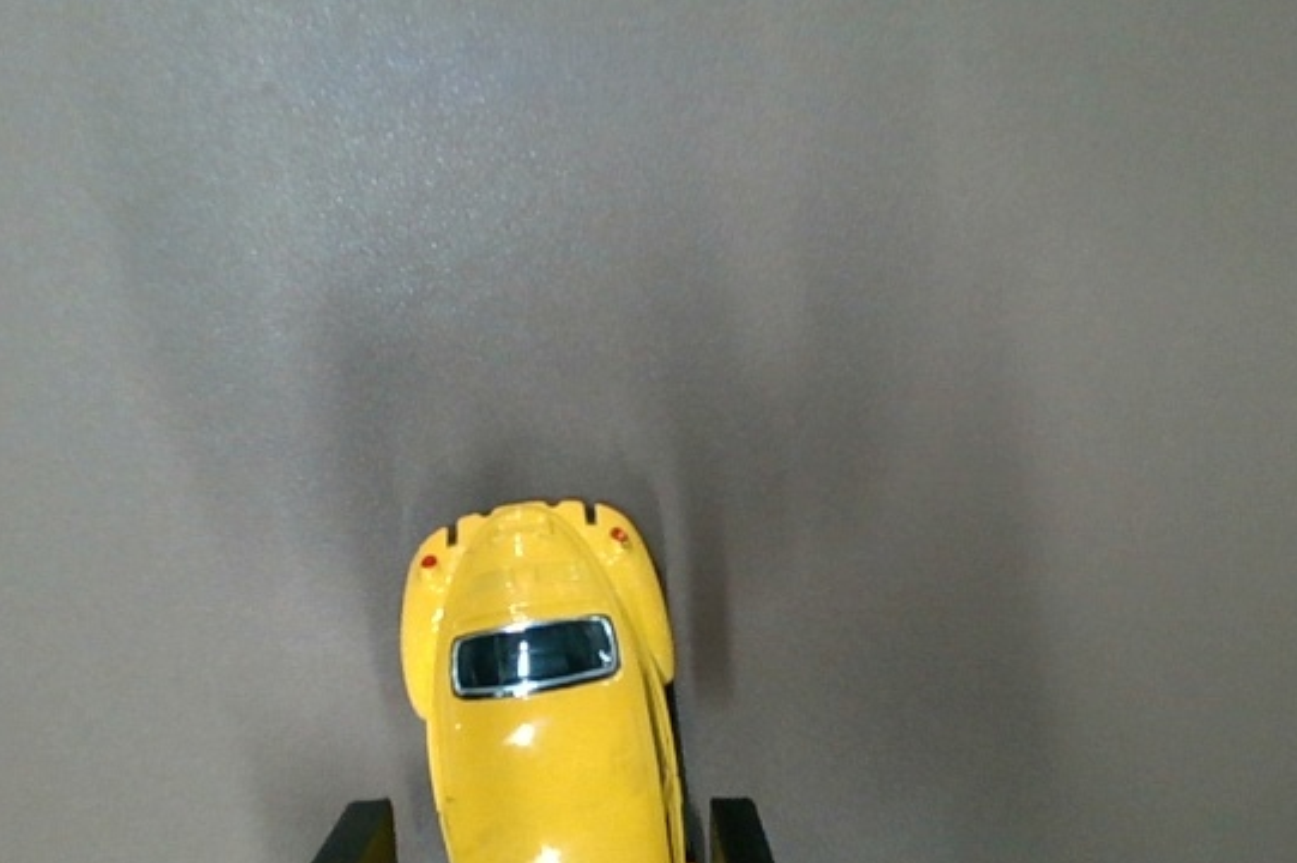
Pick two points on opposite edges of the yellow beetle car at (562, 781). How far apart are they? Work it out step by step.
Real size ~ 4.2 cm
Endpoints: (433, 799), (678, 765)
Apparent size = sqrt((678 - 433)**2 + (799 - 765)**2) = 247 px
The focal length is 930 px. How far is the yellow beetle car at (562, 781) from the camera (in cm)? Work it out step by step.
Distance from the camera = focal length * real size / apparent size = 930 * 4.2 / 247 = 15.8 cm
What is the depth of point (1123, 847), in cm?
19.2
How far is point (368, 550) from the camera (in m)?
0.175
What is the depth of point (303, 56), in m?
0.160
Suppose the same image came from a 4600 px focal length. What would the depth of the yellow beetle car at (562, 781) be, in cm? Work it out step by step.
Distance from the camera = focal length * real size / apparent size = 4600 * 4.2 / 247 = 78.2 cm
